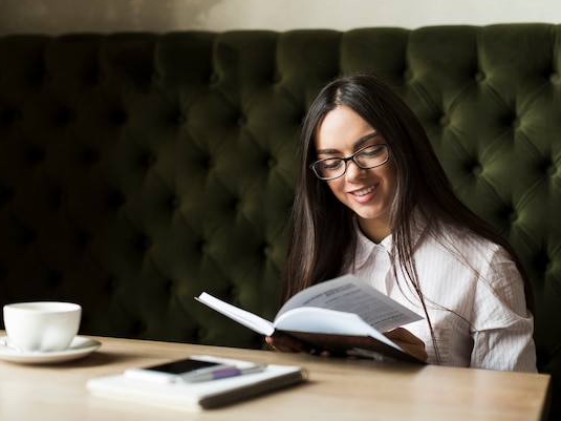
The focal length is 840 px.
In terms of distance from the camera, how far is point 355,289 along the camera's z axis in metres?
1.19

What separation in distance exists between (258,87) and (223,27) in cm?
33

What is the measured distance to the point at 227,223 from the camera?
7.05 ft

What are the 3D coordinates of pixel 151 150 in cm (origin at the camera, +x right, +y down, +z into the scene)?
(-34, -16, 224)

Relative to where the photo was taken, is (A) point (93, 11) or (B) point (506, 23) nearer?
(B) point (506, 23)

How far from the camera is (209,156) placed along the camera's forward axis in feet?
7.20

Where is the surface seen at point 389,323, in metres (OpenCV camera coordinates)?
(0.17, 0.17, 1.29)

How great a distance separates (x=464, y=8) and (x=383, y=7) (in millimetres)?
211

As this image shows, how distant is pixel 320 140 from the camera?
5.79 ft

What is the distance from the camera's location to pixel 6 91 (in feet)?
7.74

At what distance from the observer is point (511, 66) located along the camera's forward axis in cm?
195

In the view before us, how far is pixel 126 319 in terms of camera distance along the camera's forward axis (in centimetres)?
224

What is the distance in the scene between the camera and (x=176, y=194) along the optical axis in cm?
221

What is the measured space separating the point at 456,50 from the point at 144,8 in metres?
0.97

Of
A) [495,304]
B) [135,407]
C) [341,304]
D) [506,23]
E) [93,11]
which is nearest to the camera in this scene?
[135,407]

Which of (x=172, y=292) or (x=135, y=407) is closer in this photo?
(x=135, y=407)

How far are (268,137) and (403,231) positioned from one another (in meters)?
0.58

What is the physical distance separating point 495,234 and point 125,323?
1.05m

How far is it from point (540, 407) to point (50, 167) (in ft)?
5.56

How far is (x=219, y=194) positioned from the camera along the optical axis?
2159mm

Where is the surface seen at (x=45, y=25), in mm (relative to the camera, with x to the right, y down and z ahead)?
(-716, -562, 2577)

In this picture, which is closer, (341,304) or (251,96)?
(341,304)

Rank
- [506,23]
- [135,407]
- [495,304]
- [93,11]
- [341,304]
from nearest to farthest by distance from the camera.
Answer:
[135,407] < [341,304] < [495,304] < [506,23] < [93,11]
